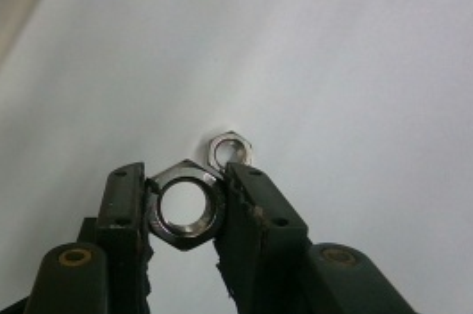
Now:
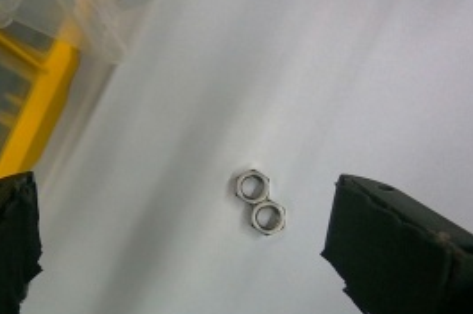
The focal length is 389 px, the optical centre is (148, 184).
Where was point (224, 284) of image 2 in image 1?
[190, 284]
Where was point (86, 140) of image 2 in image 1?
[4, 85]
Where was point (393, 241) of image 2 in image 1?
on the gripper
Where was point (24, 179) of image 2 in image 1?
on the gripper
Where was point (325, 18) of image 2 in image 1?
out of view
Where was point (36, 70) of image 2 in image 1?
out of view
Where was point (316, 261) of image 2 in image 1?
hidden
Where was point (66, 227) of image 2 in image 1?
out of view
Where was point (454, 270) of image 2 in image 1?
on the gripper
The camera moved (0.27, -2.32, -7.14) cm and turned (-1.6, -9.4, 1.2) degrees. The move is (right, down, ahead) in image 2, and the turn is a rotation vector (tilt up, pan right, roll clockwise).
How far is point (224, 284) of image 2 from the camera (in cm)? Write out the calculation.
Same point in image 1: (190, 284)
Lens distortion: small
With the camera's turn undone = (190, 284) rotated by (1.6, 9.4, -1.2) degrees = (258, 274)
Disparity in x = 258 - 224 = 34 px
Pixels from centre = 258 - 148 = 110 px
Depth = (focal length * move right - pixels from centre * move ahead) / disparity = (389 * 0.27 - 110 * (-7.14)) / 34 = (105.03 - (-785.4)) / 34 = 890.43 / 34 = 26.2 cm
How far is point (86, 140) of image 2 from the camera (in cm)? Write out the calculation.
Same point in image 1: (4, 85)
Lens distortion: small
With the camera's turn undone = (4, 85) rotated by (1.6, 9.4, -1.2) degrees = (70, 80)
Disparity in y = 80 - 140 = -60 px
Pixels from centre = 80 - 184 = -104 px
Depth = (focal length * move down - pixels from centre * move ahead) / disparity = (389 * (-2.32) - (-104) * (-7.14)) / (-60) = (-902.48 - 742.56) / (-60) = -1645.04 / (-60) = 27.4 cm
